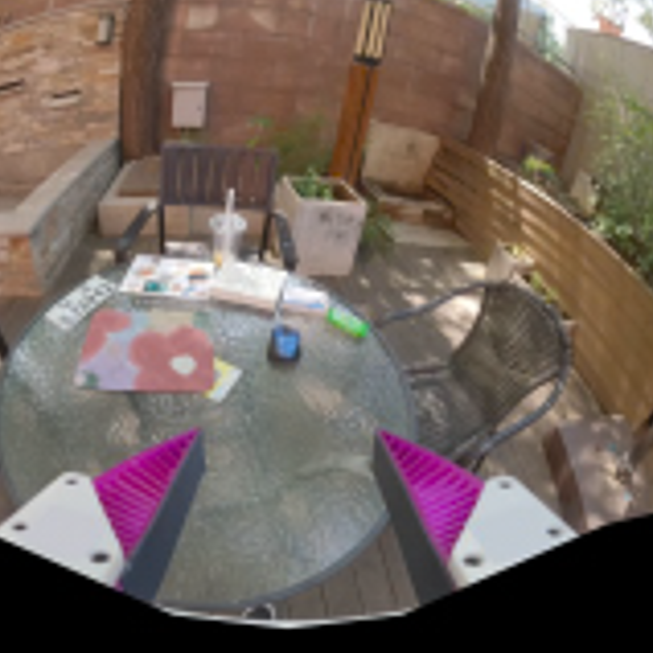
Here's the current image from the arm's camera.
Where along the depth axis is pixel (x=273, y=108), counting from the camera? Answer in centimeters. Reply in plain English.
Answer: Depth: 297 cm.
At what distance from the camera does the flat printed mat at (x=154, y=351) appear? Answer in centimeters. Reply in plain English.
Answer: Around 61 cm.
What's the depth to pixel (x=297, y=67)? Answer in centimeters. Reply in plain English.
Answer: The depth is 273 cm.
